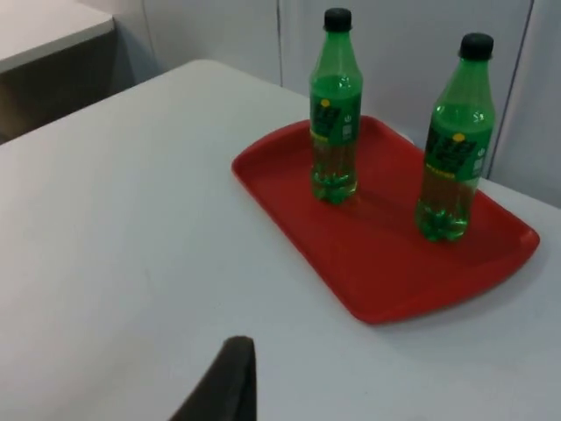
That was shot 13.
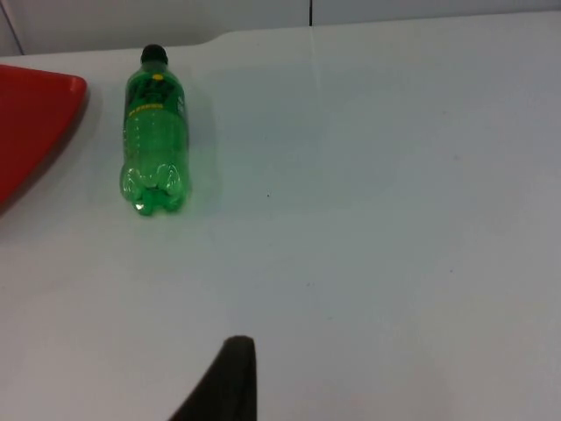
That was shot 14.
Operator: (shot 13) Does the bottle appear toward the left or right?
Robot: right
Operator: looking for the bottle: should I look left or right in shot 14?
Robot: left
